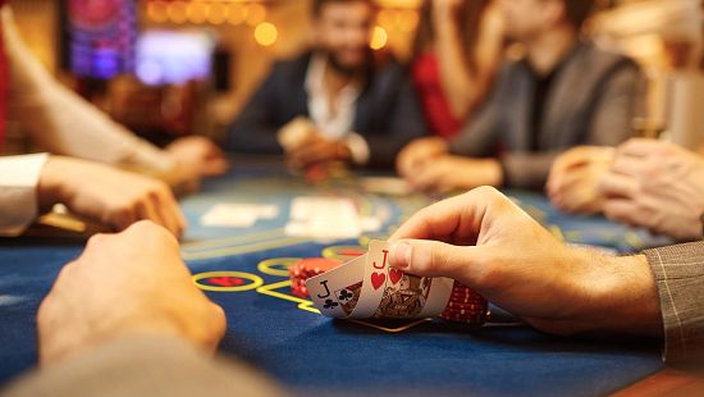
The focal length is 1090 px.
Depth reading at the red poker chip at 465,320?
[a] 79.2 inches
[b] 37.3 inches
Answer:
b
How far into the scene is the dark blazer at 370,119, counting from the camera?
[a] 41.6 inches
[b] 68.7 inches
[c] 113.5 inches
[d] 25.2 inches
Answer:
c
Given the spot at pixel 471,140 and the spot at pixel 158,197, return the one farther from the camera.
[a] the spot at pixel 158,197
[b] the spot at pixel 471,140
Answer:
b
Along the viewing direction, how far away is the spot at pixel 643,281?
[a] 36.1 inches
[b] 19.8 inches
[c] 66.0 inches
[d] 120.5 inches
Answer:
a
